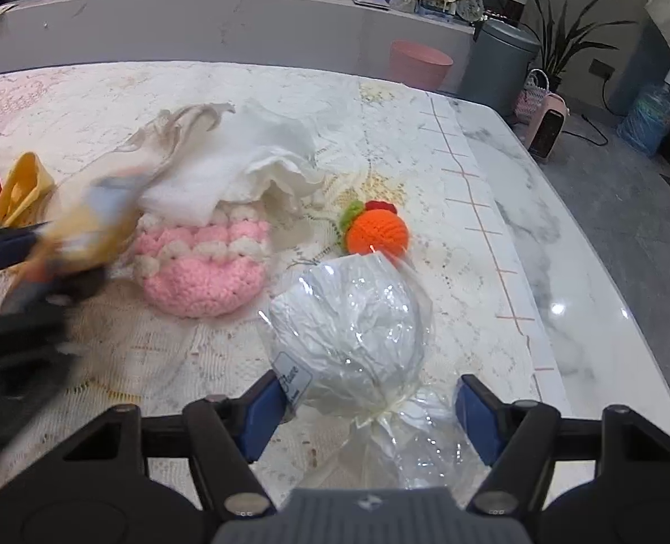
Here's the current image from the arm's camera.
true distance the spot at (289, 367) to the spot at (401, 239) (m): 0.18
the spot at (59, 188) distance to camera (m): 0.29
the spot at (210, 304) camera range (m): 0.24
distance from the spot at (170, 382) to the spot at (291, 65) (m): 1.61
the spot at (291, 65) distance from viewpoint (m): 1.56
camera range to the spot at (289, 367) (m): 0.13
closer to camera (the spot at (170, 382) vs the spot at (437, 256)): spot at (170, 382)
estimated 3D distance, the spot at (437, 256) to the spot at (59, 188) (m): 0.31
